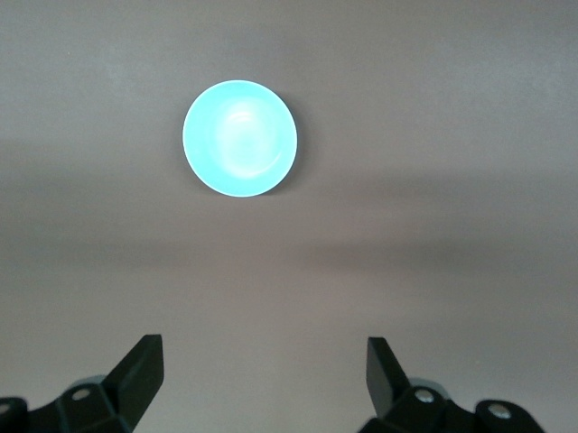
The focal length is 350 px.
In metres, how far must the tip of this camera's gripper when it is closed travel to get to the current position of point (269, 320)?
0.318

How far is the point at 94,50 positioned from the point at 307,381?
0.497 meters

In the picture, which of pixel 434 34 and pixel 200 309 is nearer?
pixel 434 34

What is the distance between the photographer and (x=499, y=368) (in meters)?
0.484

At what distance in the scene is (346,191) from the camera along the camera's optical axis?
0.421 metres

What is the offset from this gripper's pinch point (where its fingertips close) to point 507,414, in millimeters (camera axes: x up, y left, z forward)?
(7, -69, -71)

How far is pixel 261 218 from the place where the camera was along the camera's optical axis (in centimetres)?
43.3

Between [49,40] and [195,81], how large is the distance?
165mm

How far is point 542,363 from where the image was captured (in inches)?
18.91

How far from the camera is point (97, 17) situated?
374 mm

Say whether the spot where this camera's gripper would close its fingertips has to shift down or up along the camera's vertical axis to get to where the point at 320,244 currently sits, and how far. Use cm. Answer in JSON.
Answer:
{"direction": "up", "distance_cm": 2.7}

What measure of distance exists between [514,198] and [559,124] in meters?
0.094

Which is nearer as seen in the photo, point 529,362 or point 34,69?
point 34,69

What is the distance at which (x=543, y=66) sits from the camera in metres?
0.378

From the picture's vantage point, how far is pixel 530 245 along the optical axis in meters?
0.434

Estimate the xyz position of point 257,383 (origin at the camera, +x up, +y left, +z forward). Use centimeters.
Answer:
(-23.9, 4.8, 50.0)

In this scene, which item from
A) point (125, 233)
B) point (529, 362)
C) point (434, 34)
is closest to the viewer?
point (434, 34)

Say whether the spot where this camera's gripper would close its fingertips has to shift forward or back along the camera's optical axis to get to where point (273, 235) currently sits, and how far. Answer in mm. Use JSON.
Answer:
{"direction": "forward", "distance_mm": 275}

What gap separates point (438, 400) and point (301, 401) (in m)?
0.460

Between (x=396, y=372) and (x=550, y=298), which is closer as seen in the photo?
(x=396, y=372)

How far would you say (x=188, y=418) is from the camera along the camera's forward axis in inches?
20.48

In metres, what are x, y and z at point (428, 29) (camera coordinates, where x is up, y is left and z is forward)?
(0.202, -0.147, 0.371)

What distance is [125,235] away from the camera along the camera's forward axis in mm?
443

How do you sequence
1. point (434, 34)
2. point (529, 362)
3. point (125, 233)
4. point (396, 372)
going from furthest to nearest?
point (529, 362) → point (125, 233) → point (434, 34) → point (396, 372)

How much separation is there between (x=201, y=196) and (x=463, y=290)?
0.356 meters

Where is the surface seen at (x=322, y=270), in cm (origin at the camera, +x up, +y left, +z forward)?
(-6.7, -4.0, 44.9)

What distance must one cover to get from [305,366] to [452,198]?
0.299m
